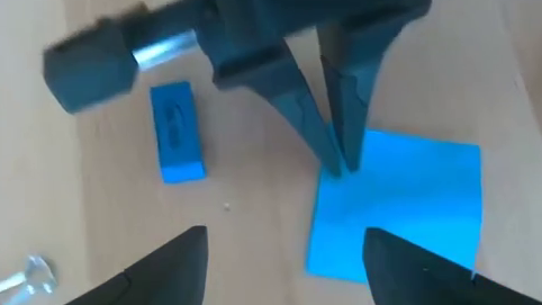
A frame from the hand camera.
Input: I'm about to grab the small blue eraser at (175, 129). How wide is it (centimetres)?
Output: 2.0 centimetres
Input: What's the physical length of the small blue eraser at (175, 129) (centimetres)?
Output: 5.0 centimetres
